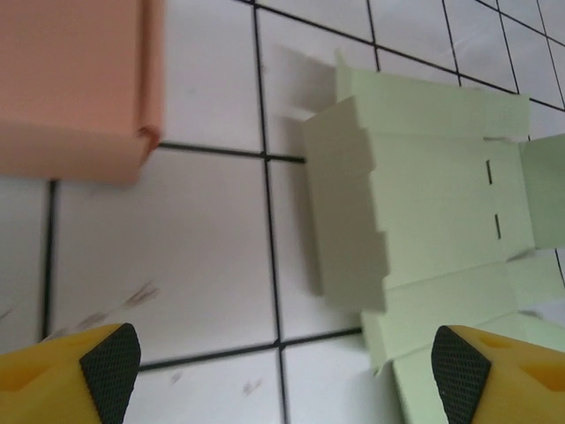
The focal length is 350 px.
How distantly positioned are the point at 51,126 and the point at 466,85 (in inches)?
12.85

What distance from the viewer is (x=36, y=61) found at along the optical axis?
112 millimetres

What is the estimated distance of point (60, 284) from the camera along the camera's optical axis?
0.137 meters

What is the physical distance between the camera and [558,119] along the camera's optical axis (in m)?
0.390

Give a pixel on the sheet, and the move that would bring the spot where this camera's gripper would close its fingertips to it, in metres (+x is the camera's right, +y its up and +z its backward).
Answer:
[424,203], offset (0.102, 0.042, -0.157)

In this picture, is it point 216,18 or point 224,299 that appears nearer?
point 224,299

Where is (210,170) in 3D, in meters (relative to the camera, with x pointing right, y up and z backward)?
(-0.036, 0.022, -0.178)

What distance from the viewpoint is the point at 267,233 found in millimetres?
186

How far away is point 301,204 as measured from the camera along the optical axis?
0.200 m

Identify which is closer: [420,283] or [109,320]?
[109,320]

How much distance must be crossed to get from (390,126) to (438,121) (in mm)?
57

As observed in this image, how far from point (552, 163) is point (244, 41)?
0.307 m

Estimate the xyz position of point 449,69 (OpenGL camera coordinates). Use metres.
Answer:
(0.149, 0.127, -0.305)

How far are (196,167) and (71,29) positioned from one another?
2.95 inches

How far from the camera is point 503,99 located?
338mm

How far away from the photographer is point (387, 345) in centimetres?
20.8

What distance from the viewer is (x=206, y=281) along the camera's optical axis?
16.5 centimetres

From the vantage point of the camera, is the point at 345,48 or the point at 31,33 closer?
the point at 31,33
